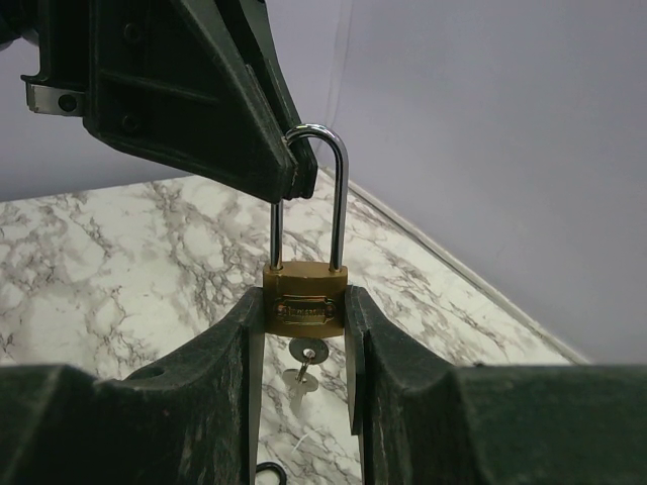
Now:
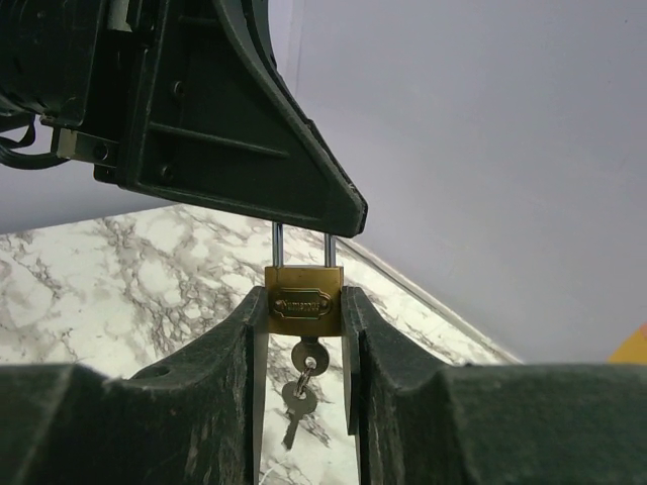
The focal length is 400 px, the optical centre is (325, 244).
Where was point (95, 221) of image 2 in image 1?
[144, 185]
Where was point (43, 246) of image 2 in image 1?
[97, 206]
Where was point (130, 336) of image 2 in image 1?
[175, 297]
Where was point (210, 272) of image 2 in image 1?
[253, 239]
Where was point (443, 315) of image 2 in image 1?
[489, 296]
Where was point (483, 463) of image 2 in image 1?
on the gripper
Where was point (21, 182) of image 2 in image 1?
[77, 144]
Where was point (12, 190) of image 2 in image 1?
[69, 151]
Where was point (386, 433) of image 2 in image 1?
on the gripper
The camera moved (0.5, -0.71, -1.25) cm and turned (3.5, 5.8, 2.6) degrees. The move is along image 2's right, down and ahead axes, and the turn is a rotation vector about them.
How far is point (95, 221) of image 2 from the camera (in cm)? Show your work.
Same point in image 1: (144, 185)
Lens distortion: small
Without the rotation = (144, 185) rotated by (-3.5, -5.8, -2.6) degrees = (92, 217)
Parallax in y = 217 - 221 = -4 px, too small to triangulate
Depth ~ 68.2 cm
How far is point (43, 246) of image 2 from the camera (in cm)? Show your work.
Same point in image 1: (97, 206)
Lens distortion: small
Without the rotation = (97, 206) rotated by (-3.5, -5.8, -2.6) degrees = (40, 241)
Parallax in y = 241 - 246 = -5 px, too small to triangulate
Depth ~ 59.8 cm
